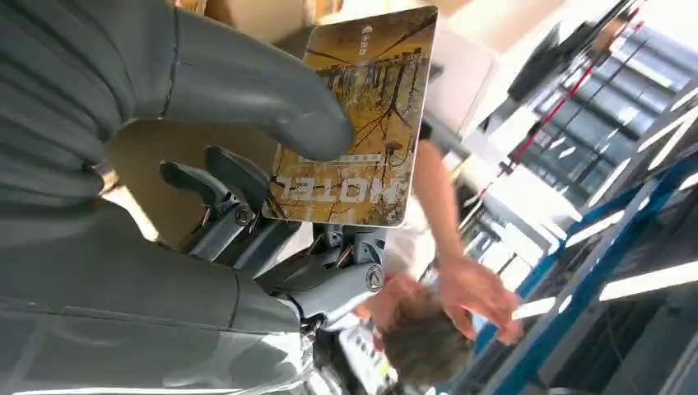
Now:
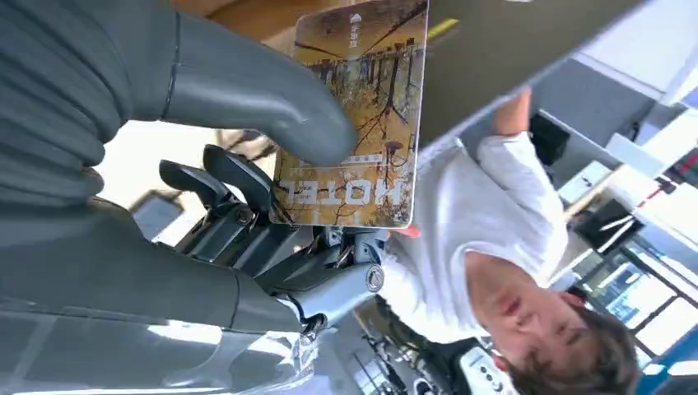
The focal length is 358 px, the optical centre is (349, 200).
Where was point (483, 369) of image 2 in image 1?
[358, 341]
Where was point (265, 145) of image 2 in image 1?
[119, 182]
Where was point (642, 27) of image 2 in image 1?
[442, 79]
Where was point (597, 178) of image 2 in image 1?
[454, 166]
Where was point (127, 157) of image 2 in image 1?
out of view
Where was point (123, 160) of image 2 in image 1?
out of view
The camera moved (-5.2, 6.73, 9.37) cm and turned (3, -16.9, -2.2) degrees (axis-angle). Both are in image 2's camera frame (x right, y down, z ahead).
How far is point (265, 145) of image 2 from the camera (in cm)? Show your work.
Match in image 1: (119, 182)
Lens distortion: small
With the camera's turn undone = (119, 182) rotated by (-3, 16.9, 2.2) degrees = (248, 196)
Disparity in y = 196 − 145 = 51 px
Pixels from centre = 196 − 200 = -4 px
Depth = (focal length × move down − pixels from centre × move ahead) ÷ disparity = (358 × 6.73 − (-4) × 9.37) ÷ 51 = (2409.34 − (-37.48)) ÷ 51 = 2446.82 ÷ 51 = 48.0 cm
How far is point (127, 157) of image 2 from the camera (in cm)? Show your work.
Match in image 1: out of view, so can't triangulate
Estimated depth ≈ 38.1 cm
